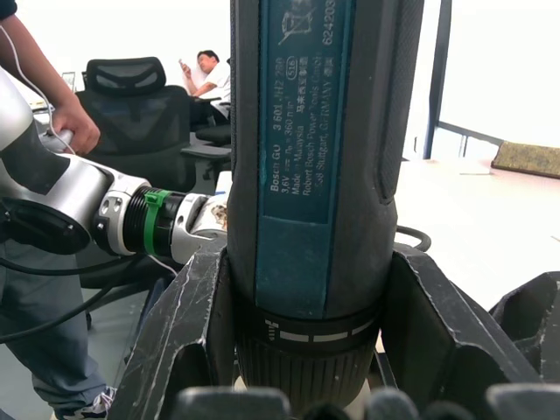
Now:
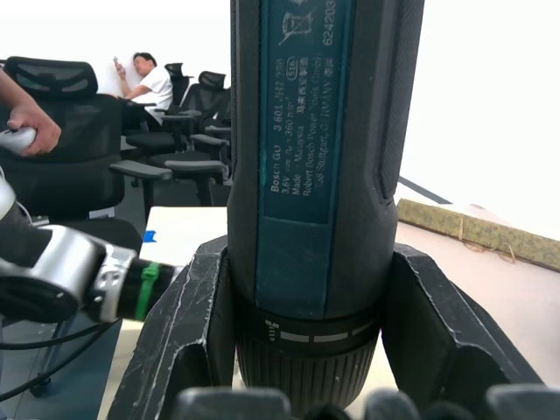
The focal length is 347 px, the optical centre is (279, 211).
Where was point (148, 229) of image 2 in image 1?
[219, 191]
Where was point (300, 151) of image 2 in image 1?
moved
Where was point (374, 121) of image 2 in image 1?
on the gripper
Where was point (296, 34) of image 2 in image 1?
moved
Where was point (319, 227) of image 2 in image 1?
moved
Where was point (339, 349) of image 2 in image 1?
on the gripper
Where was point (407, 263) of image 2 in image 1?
on the gripper
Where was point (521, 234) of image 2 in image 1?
out of view
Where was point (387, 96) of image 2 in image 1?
on the gripper
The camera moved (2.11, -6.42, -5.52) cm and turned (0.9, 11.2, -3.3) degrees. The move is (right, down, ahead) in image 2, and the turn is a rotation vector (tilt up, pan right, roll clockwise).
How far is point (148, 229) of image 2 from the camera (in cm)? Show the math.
Same point in image 1: (219, 191)
Lens distortion: small
Without the rotation = (219, 191) rotated by (-0.9, -11.2, 3.3) degrees = (147, 190)
Parallax in y = 190 - 229 = -39 px
Pixels from centre = 190 - 211 = -21 px
Depth = (focal length * move down - pixels from centre * move ahead) / parallax = (347 * (-6.42) - (-21) * (-5.52)) / (-39) = (-2227.74 - 115.92) / (-39) = -2343.66 / (-39) = 60.1 cm
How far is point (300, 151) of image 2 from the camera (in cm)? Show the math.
Same point in image 1: it moved, so can't triangulate
Estimated depth ~ 6.0 cm
